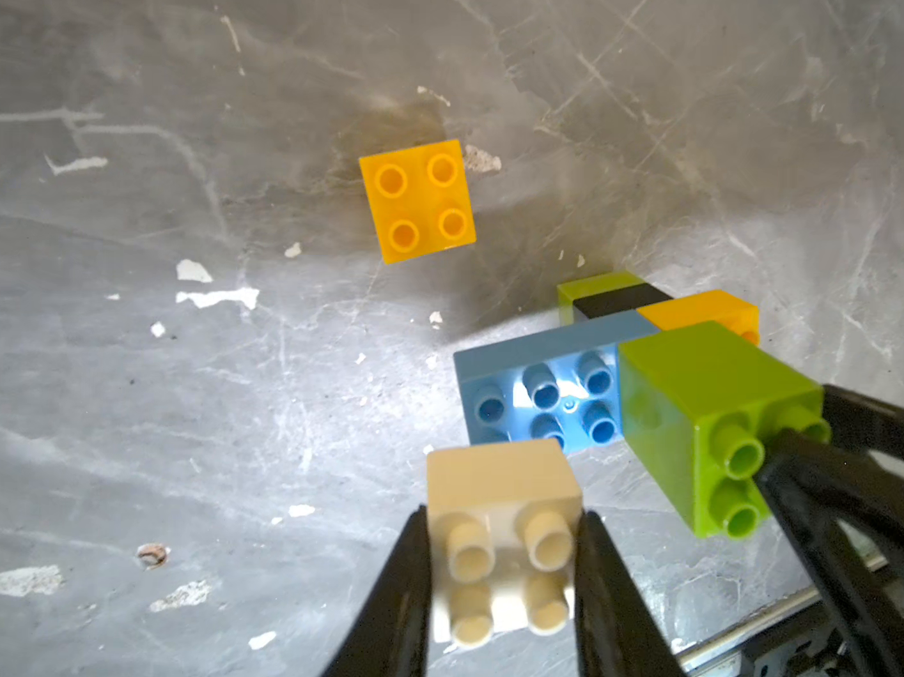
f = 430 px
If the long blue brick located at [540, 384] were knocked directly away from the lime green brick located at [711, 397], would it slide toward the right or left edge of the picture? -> left
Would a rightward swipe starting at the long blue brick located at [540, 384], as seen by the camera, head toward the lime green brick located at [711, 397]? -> yes
